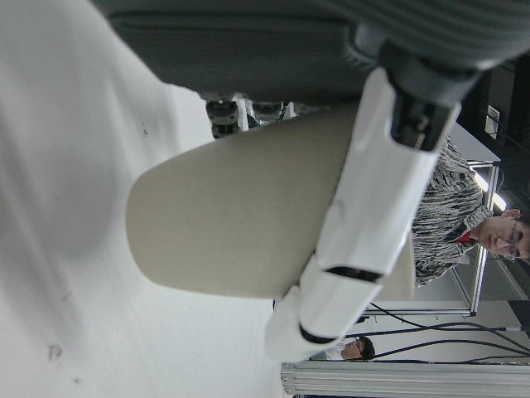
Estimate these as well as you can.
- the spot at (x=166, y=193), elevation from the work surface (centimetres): 6
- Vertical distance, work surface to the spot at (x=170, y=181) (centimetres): 6
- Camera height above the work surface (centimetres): 12
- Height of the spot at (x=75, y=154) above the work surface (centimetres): 0
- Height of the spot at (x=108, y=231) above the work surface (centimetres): 0
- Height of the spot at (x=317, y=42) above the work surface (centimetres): 12
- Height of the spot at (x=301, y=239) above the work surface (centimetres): 11
